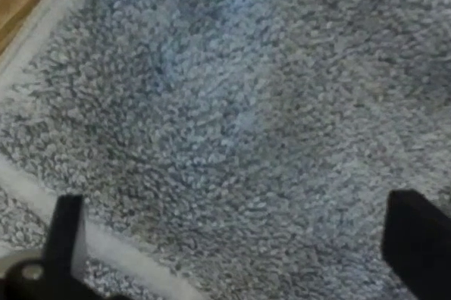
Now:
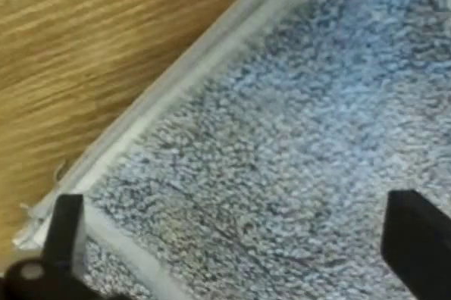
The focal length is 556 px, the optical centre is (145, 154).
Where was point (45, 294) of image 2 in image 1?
on the gripper
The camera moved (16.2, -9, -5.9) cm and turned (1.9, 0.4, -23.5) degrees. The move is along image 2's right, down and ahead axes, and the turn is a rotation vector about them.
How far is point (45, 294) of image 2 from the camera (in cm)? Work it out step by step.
In image 1: it moves with the camera, so can't triangulate
Estimated depth ≈ 10.6 cm
